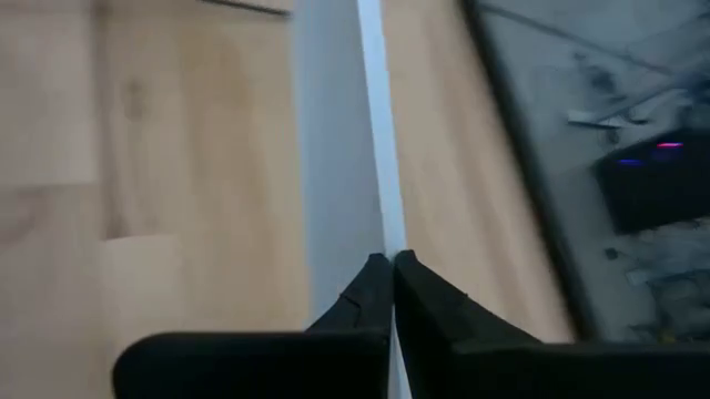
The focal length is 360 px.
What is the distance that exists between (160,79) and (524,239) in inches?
13.41

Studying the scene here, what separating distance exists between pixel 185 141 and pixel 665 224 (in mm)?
2438

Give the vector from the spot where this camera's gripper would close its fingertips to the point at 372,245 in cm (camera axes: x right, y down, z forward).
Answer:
(-0.6, -0.5, 0.3)

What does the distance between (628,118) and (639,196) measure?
571 mm

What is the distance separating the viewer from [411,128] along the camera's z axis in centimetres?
32.5

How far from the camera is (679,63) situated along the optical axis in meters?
1.93

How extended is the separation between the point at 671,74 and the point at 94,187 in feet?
8.77

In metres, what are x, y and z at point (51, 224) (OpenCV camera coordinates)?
(-0.150, 0.012, 0.175)

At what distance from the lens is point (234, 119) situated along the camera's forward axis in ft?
0.79

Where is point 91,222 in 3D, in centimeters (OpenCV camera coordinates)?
(-13.7, 1.1, 18.3)

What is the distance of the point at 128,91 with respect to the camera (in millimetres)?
213

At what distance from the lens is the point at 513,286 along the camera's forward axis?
0.33 m

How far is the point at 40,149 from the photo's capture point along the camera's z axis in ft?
0.60

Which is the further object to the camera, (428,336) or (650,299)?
(650,299)

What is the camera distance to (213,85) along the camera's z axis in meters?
0.24

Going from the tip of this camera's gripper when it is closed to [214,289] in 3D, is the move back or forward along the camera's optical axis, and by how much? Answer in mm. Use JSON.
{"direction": "forward", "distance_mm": 94}

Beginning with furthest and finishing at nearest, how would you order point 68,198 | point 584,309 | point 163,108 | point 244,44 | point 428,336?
point 584,309
point 244,44
point 163,108
point 68,198
point 428,336

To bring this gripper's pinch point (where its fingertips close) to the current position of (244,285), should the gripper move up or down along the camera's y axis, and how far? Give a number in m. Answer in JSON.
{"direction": "down", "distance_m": 0.032}

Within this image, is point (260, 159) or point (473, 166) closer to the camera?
point (260, 159)

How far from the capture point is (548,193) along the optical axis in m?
0.38

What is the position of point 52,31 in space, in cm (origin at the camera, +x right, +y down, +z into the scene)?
(-17.3, -9.6, 20.2)

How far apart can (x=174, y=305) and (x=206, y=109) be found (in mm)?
124

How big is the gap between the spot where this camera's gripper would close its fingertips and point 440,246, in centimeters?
20.0

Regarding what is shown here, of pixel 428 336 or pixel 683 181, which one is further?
pixel 683 181

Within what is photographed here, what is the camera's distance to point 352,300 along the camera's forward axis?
0.07 meters

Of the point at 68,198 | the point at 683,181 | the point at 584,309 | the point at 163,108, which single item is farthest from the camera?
the point at 683,181

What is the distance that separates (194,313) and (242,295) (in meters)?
0.03
